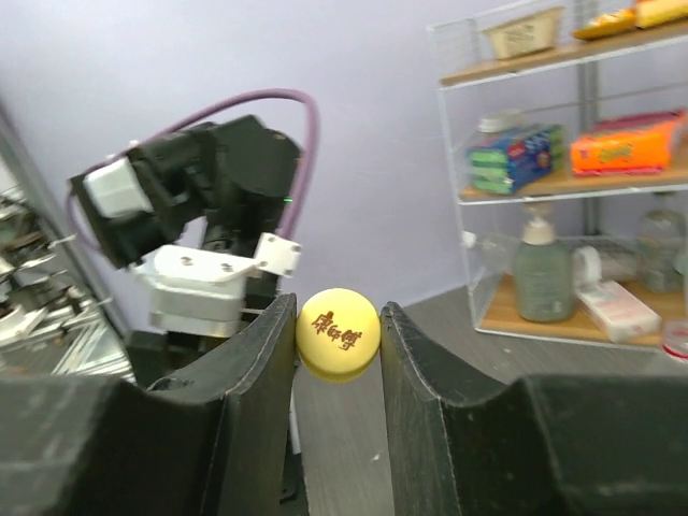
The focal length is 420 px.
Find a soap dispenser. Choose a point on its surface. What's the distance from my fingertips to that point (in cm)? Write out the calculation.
Where the fingertips would meet: at (337, 308), depth: about 14.9 cm
Soap dispenser: at (543, 268), depth: about 63.1 cm
Forward = object depth - fingertip depth = 63.1 - 14.9 = 48.2 cm
Right of the fingertips: about 30.1 cm
Down from the fingertips: about -0.2 cm
Distance = sqrt(forward^2 + right^2 + down^2) = sqrt(48.2^2 + 30.1^2 + (-0.2)^2) = 56.8 cm
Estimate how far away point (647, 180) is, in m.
0.500
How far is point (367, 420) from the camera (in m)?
0.615
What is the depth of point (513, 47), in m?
0.574
